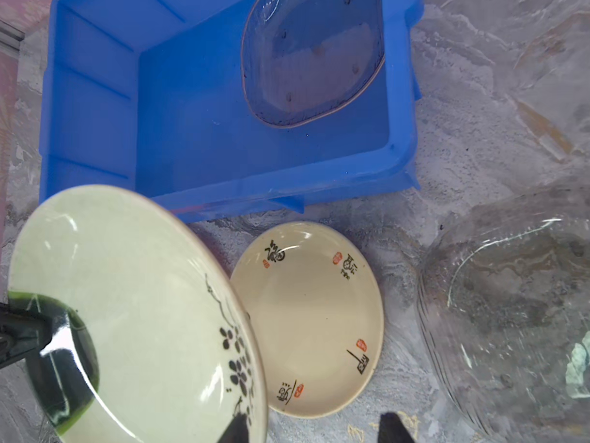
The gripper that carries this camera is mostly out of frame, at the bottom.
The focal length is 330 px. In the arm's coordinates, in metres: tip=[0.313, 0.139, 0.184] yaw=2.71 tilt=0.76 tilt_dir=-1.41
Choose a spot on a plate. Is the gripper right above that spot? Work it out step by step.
Plate: at (304, 284)
Where the gripper would land: (415, 348)
Gap right in the image ≈ -0.091 m
Gap up in the image ≈ 0.046 m
Image right, in the arm's axes = (cos(yaw), sin(yaw)) = (cos(2.71), sin(2.71)) = (-0.908, 0.418)
Image up, in the arm's axes = (-sin(yaw), cos(yaw)) = (-0.418, -0.908)
Move = gap right × image right + gap up × image up = -0.091 × (-0.908, 0.418) + 0.046 × (-0.418, -0.908) = (0.063, -0.080) m
New position = tip + move = (0.313, 0.139) + (0.063, -0.080) = (0.376, 0.059) m
Distance to move = √(0.063² + (-0.080)²) = 0.102 m
Lined up (within 0.02 m)? 0.102 ≥ 0.02, so no
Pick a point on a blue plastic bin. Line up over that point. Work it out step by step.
Blue plastic bin: at (149, 125)
Where the gripper would land: (415, 348)
Gap right in the image ≈ -0.297 m
Gap up in the image ≈ 0.230 m
Image right, in the arm's axes = (cos(yaw), sin(yaw)) = (cos(2.71), sin(2.71)) = (-0.908, 0.418)
Image up, in the arm's axes = (-sin(yaw), cos(yaw)) = (-0.418, -0.908)
Move = gap right × image right + gap up × image up = -0.297 × (-0.908, 0.418) + 0.230 × (-0.418, -0.908) = (0.174, -0.333) m
New position = tip + move = (0.313, 0.139) + (0.174, -0.333) = (0.487, -0.194) m
Distance to move = √(0.174² + (-0.333)²) = 0.376 m
Already lined up (within 0.02 m)? 0.376 ≥ 0.02, so no
